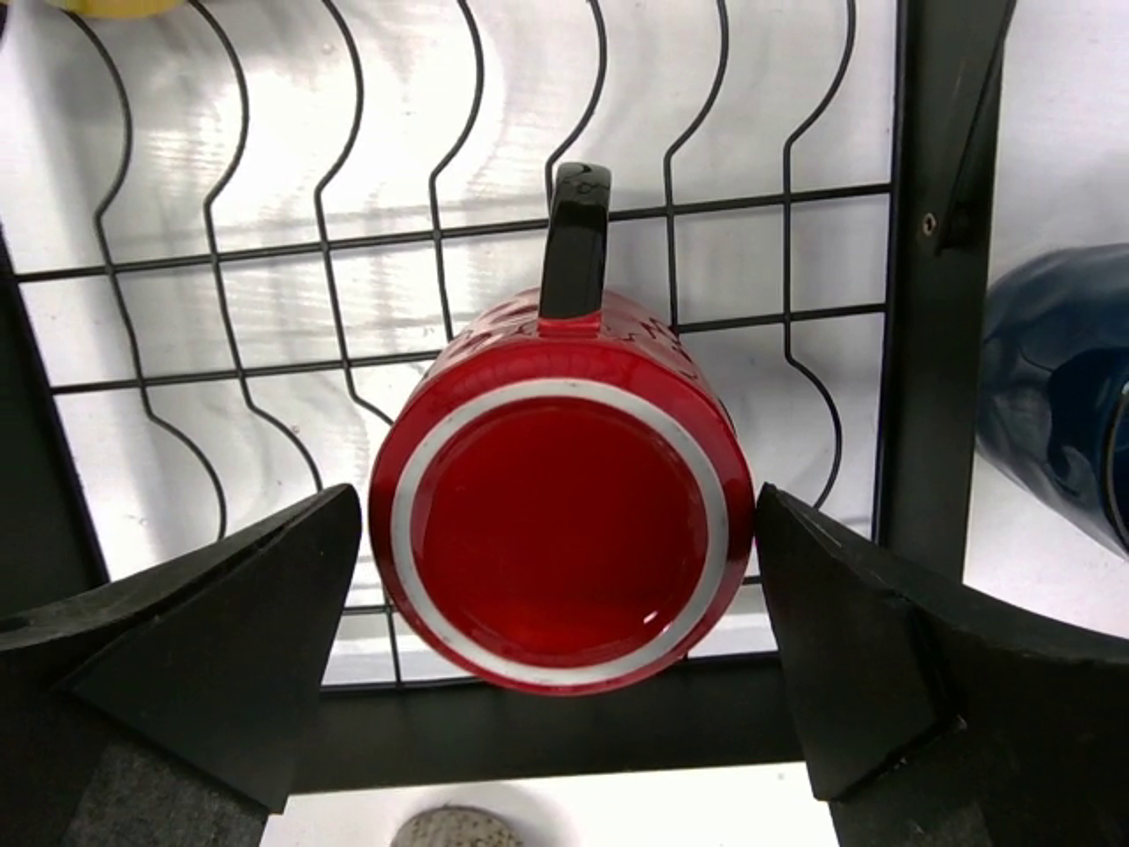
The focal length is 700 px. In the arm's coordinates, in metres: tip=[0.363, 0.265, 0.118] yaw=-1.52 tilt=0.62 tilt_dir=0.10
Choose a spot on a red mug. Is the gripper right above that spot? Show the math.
Red mug: pixel (561, 547)
Spot straight below the gripper: (553, 505)
Gap right in the picture ≈ 0.002 m
Gap up in the picture ≈ -0.006 m
Picture right, in the arm's axes = (cos(yaw), sin(yaw)) = (cos(-1.52), sin(-1.52)) = (0.051, -0.999)
Picture up, in the arm's axes = (-sin(yaw), cos(yaw)) = (0.999, 0.051)
Move = gap right × picture right + gap up × picture up = 0.002 × (0.051, -0.999) + (-0.006) × (0.999, 0.051) = (-0.006, -0.002) m
New position = tip + move = (0.363, 0.265) + (-0.006, -0.002) = (0.357, 0.263) m
Length of the move = √((-0.006)² + (-0.002)²) = 0.006 m
Lined up (within 0.02 m)? 0.006 < 0.02, so yes
